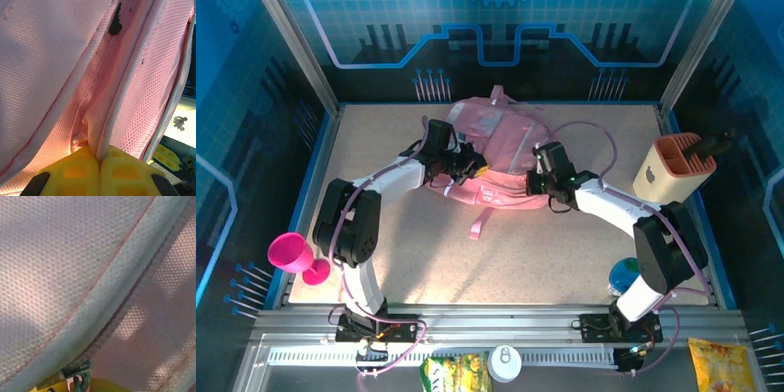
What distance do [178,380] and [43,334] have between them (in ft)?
0.181

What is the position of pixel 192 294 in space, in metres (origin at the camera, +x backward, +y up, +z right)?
(-0.110, 0.000, 0.030)

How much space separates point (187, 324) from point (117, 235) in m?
0.048

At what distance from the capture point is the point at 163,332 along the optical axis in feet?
0.366

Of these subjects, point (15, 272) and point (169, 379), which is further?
point (169, 379)

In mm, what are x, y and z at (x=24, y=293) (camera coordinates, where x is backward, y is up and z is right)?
(-78, 0, -17)

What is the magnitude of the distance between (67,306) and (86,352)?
1.3cm

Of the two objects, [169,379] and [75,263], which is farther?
[169,379]

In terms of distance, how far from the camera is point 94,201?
3.05 inches

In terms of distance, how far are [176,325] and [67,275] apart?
50 mm

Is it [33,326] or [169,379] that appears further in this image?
[169,379]

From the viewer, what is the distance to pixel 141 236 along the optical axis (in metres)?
0.076

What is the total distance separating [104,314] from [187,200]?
0.033 metres

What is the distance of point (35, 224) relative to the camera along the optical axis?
0.079m

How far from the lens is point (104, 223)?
7.7 cm

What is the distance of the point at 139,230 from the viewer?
7.6cm

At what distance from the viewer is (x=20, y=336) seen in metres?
0.077

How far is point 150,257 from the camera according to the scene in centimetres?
7.9

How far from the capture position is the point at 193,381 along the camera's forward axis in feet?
0.369

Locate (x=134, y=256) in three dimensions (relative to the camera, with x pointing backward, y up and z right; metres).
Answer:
(-0.076, 0.009, 0.008)
